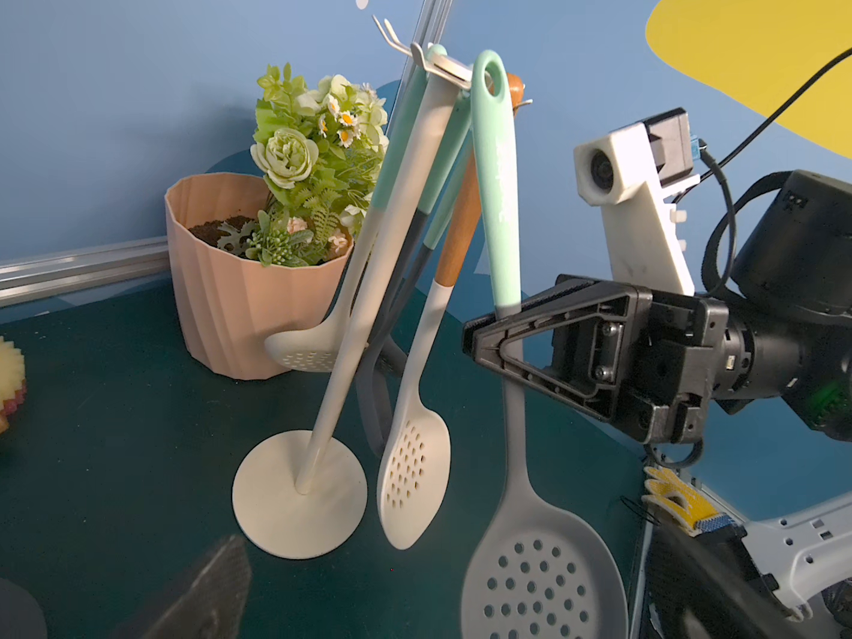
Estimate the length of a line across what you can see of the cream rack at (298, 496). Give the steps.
Physical span ≈ 41.4 cm
Edges: (280, 556), (437, 45)
Span in pixels = √((437 − 280)² + (556 − 45)²) = 535 px
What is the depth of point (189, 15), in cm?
41.8
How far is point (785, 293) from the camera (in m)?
0.215
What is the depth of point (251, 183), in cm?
50.4
